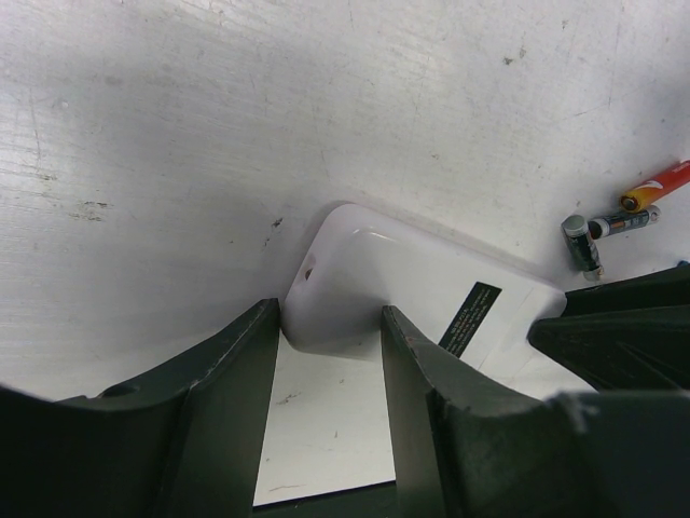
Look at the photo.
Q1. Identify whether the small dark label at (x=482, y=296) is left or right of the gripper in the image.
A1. I'd say right.

